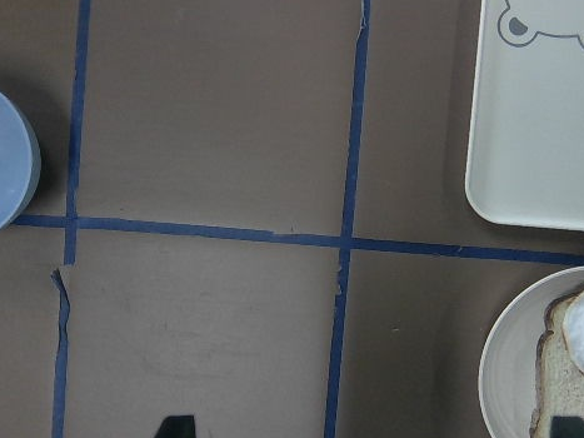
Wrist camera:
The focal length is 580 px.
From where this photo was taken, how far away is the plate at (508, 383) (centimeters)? About 49.4 centimeters.
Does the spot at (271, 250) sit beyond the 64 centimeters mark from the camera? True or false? false
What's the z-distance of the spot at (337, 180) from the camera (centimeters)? About 50.3 centimeters from the camera.
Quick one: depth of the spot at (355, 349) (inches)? Approximately 20.0 inches.
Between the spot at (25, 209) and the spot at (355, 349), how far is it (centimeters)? It's about 31.2 centimeters.
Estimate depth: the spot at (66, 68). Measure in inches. It's 20.1 inches away.
